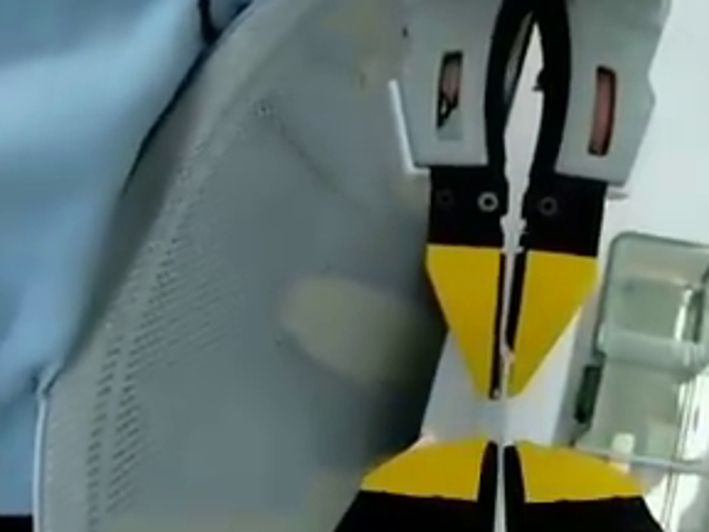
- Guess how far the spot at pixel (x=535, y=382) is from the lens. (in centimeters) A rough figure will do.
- Looks like 26 cm.
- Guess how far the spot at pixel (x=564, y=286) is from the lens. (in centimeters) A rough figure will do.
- Looks like 13 cm.
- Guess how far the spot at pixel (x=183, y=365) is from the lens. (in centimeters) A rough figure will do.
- Looks like 24 cm.
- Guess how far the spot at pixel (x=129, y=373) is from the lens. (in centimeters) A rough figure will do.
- Looks like 22 cm.
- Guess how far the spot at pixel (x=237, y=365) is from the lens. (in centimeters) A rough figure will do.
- Looks like 27 cm.
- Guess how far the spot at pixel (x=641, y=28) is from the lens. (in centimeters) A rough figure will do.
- Looks like 12 cm.
